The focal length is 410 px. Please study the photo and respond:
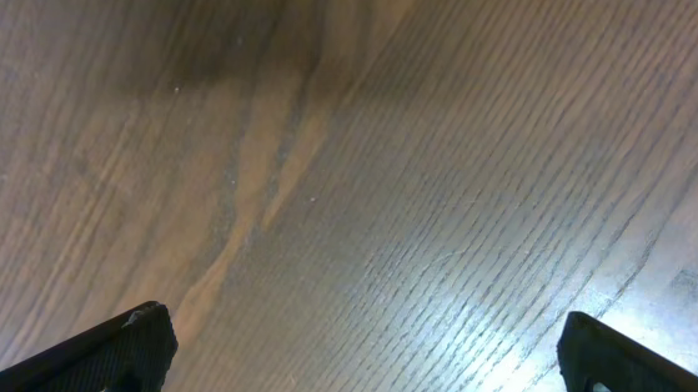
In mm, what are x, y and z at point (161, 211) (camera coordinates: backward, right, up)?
(-219, -100, -8)

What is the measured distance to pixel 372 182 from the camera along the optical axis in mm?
203

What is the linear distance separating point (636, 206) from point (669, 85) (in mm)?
57

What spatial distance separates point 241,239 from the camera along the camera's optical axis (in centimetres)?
21.7

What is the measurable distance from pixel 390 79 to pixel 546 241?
0.111 m

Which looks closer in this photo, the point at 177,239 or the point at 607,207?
the point at 607,207

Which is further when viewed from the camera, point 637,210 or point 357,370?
point 357,370

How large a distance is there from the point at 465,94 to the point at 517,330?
123 mm

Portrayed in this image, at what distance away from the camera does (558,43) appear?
181 mm

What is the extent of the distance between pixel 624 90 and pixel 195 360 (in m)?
0.263

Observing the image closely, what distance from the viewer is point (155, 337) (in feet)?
0.302

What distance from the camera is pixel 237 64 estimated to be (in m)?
0.201

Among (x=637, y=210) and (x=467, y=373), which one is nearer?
(x=637, y=210)

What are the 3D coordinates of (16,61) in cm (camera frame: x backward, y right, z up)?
(-21.3, -17.3, 7.0)

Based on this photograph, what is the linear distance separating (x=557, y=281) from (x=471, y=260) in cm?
4.4

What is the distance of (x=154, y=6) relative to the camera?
0.201 m

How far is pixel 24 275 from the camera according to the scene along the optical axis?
23.6 cm

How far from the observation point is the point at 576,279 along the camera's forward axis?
199 millimetres

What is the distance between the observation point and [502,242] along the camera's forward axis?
200 millimetres

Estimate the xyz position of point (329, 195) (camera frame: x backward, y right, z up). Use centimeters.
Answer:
(-20.7, -1.0, 0.0)

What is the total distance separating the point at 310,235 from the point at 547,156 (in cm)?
12.3
